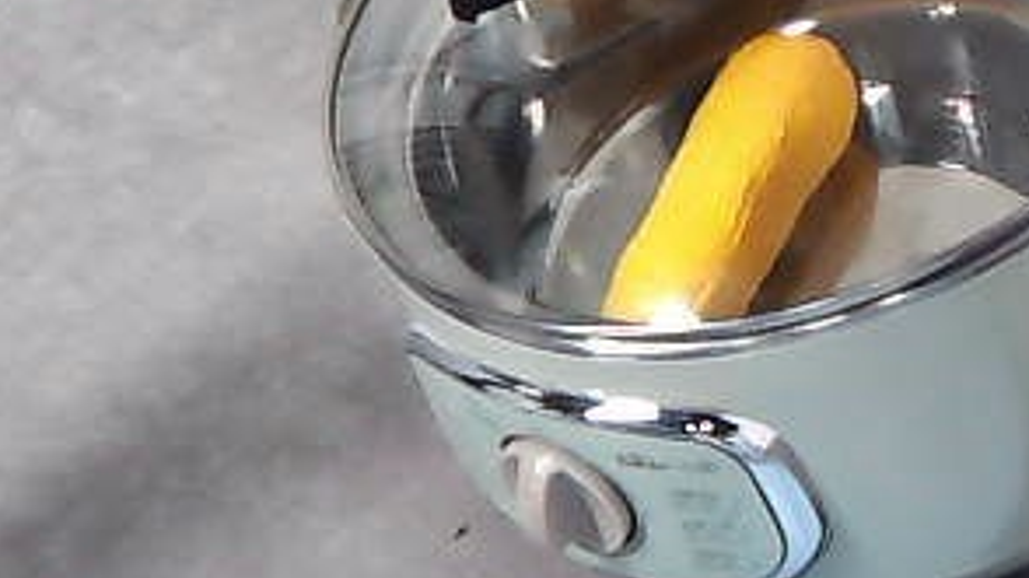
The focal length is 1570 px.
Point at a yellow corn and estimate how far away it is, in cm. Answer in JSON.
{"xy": [775, 124], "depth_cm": 45.3}
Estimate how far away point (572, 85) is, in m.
0.48
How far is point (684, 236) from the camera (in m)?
0.44
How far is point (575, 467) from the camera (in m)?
0.38
